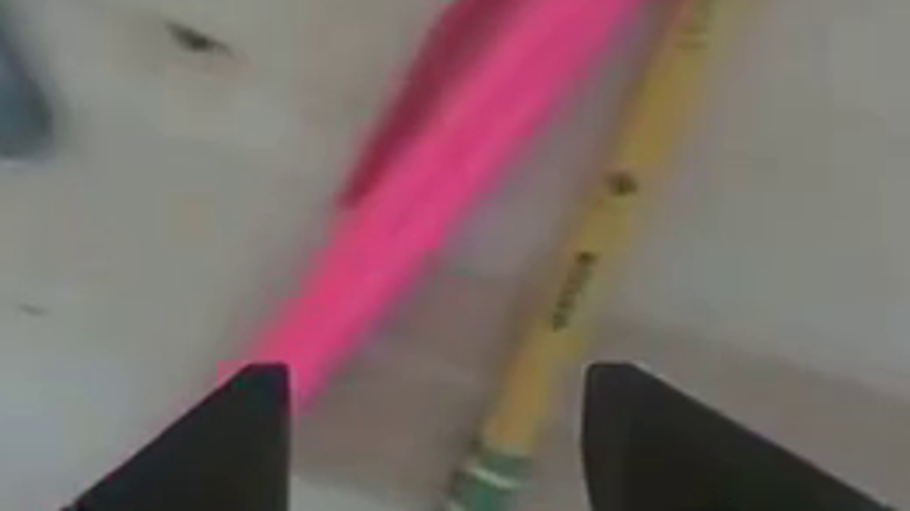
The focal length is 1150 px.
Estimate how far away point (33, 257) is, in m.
0.169
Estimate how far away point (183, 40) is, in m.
0.154
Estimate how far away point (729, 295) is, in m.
0.146
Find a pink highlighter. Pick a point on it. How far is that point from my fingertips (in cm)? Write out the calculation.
Where the fingertips would meet: pixel (440, 409), depth ≈ 10.9 cm
Pink highlighter: pixel (526, 29), depth ≈ 13.3 cm
Ahead = object depth - fingertip depth = 13.3 - 10.9 = 2.4 cm
Right of the fingertips ≈ 1.2 cm
Down from the fingertips ≈ -4.0 cm
Total distance = √(ahead² + right² + down²) = √(2.4² + 1.2² + (-4.0)²) = 4.8 cm
